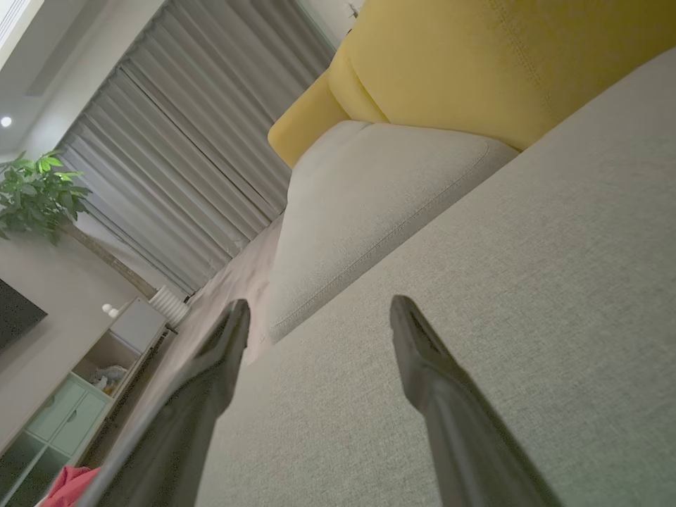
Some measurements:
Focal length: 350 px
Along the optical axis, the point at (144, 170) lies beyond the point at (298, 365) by 10.4 feet.
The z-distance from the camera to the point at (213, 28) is 10.5 feet.
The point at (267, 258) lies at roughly 8.9 feet from the camera.
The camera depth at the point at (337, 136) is 6.6 feet.
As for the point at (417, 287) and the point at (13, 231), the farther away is the point at (13, 231).
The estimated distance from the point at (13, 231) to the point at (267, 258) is 7.2 feet.
